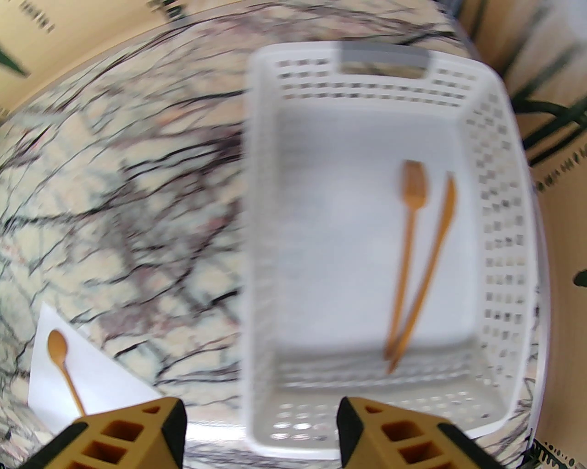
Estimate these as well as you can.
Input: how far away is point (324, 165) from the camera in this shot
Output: ~26.2 centimetres
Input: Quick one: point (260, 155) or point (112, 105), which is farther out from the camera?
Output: point (112, 105)
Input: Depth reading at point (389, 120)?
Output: ~25.6 centimetres
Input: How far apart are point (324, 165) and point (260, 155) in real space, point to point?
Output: ~8.1 centimetres
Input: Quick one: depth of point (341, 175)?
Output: ~25.9 centimetres
